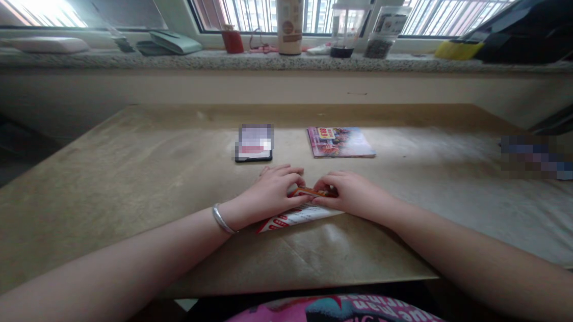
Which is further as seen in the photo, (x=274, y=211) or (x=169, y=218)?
(x=169, y=218)

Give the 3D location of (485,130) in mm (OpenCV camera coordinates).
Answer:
(552, -112, 418)

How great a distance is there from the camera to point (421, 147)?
37.5 centimetres

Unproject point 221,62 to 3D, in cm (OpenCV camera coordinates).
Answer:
(-16.1, -33.0, 42.7)

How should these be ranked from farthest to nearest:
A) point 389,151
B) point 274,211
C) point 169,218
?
point 389,151 > point 169,218 > point 274,211

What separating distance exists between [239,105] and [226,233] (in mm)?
521

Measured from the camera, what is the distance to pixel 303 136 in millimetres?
417

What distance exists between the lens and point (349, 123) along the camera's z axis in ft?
1.50

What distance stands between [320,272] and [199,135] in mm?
430

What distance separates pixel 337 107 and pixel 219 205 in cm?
52.6

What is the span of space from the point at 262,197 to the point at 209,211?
67mm

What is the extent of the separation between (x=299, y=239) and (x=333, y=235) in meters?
0.05

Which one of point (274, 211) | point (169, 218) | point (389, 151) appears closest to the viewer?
point (274, 211)

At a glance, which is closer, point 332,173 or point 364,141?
point 332,173

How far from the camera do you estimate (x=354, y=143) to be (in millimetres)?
390

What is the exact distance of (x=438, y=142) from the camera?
38.6 cm

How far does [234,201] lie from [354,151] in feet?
0.94

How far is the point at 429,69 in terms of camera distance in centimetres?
42.8

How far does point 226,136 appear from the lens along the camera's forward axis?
0.41 m

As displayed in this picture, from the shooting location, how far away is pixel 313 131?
1.407ft

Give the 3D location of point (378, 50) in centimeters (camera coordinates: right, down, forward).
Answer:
(23.6, -37.6, 40.8)

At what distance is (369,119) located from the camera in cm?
47.8
